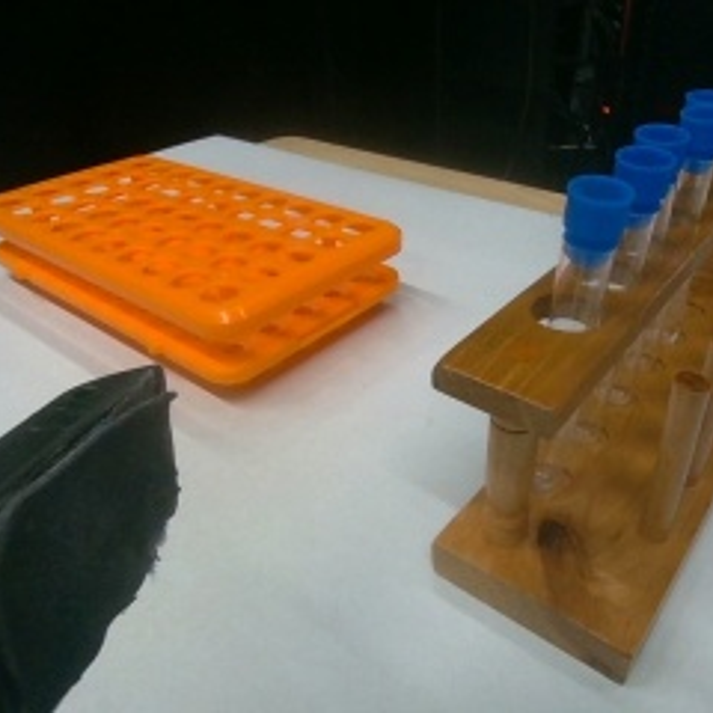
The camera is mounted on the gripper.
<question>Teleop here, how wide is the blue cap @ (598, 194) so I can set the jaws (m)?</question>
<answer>It measures about 0.014 metres.</answer>
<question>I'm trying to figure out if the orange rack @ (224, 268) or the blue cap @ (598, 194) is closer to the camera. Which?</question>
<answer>Pretty sure it's the blue cap.</answer>
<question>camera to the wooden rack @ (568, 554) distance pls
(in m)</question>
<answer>The camera is 0.201 metres from the wooden rack @ (568, 554).</answer>
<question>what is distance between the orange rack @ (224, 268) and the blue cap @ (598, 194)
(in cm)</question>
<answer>It's about 20.6 centimetres.</answer>
